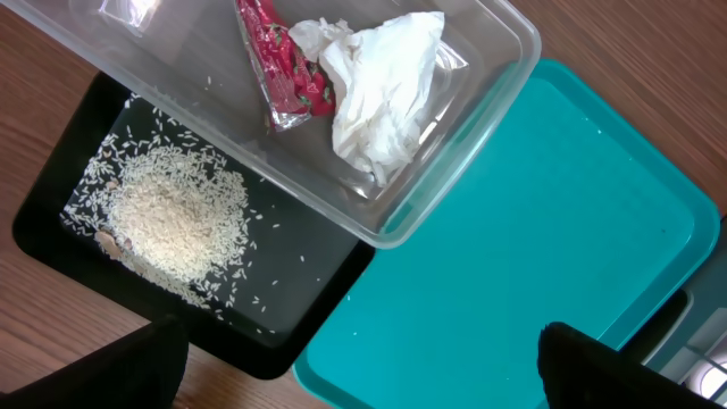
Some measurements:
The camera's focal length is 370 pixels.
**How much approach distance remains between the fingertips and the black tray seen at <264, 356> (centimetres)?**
20.6 centimetres

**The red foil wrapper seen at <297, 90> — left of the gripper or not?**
yes

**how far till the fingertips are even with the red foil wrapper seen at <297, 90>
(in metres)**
0.252 metres

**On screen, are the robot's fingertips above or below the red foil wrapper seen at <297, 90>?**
below

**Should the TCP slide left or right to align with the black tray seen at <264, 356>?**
left

